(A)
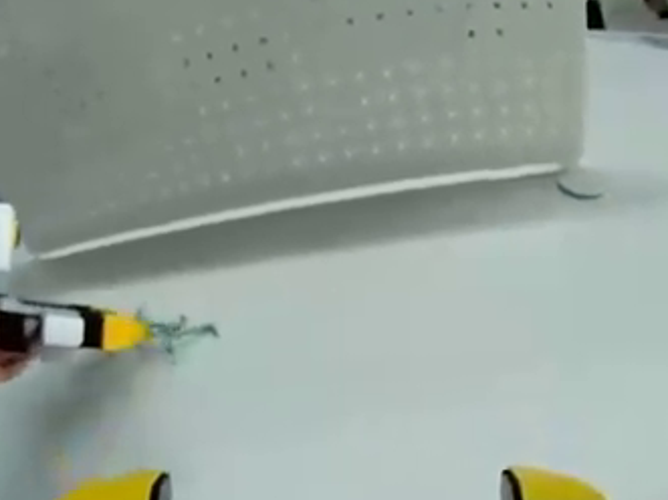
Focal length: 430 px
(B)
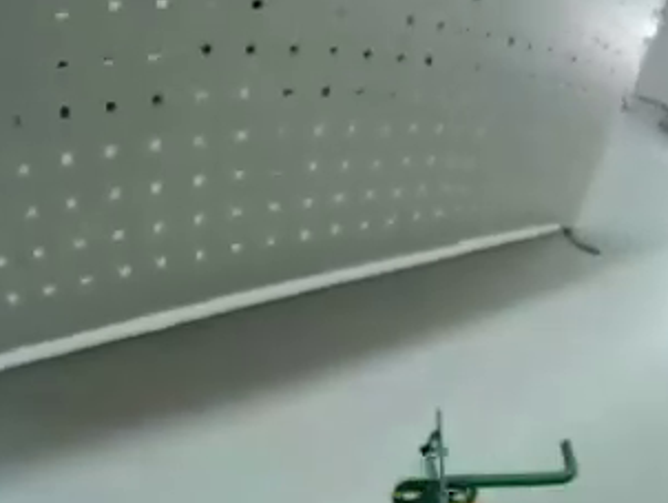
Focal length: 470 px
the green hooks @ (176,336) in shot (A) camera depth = 32.9 centimetres
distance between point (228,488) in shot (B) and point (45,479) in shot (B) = 10.7 centimetres
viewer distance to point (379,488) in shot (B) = 22.4 centimetres
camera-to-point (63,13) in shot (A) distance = 31.0 centimetres
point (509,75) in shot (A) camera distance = 34.9 centimetres
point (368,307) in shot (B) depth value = 35.4 centimetres
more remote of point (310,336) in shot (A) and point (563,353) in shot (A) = Point (310,336) in shot (A)
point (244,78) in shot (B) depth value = 25.1 centimetres
